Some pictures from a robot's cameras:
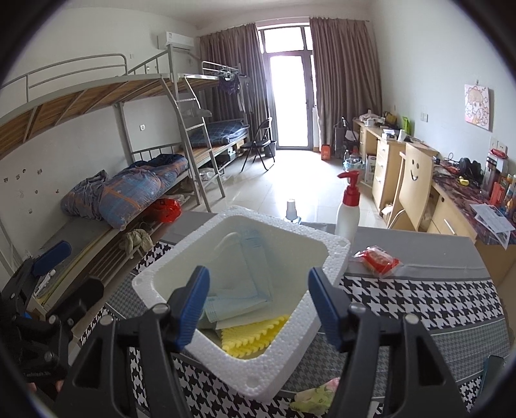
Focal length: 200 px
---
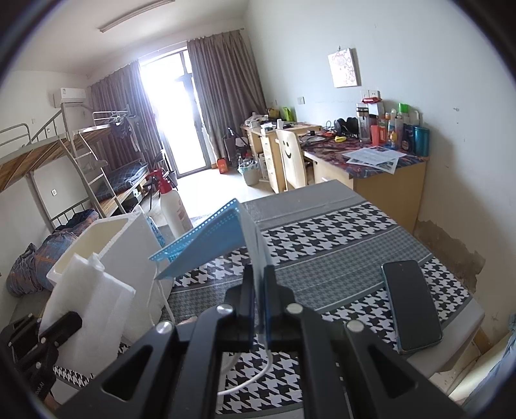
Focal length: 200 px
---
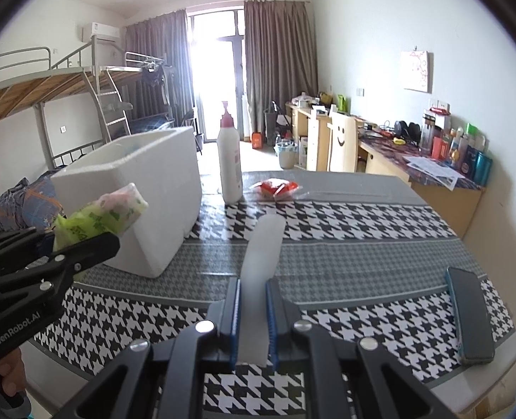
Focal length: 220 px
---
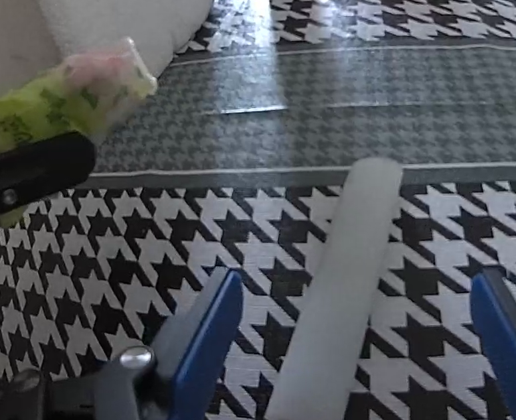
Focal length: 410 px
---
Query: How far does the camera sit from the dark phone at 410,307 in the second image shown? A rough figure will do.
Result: 0.2 m
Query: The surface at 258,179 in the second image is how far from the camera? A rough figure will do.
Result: 2.7 m
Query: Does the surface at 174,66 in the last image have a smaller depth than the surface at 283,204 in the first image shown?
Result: Yes
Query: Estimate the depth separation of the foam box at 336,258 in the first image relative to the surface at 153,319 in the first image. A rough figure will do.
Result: 0.1 m
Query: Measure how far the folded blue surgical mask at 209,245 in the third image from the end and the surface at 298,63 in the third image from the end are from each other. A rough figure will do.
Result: 2.3 m
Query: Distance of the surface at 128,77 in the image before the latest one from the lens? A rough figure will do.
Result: 2.2 m
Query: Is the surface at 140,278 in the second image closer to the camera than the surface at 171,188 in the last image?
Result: No
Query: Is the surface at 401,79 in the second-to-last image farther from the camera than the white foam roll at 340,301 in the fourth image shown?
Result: Yes
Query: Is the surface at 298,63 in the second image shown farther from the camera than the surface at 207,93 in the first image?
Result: No
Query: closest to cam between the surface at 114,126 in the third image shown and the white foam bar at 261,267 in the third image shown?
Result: The white foam bar at 261,267 in the third image shown
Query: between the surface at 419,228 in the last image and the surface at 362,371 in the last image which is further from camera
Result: The surface at 419,228 in the last image
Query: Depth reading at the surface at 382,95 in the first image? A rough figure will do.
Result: 2.4 m
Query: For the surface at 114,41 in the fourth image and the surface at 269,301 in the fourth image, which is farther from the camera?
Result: The surface at 114,41 in the fourth image
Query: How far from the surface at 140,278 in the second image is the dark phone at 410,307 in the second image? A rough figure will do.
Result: 0.4 m
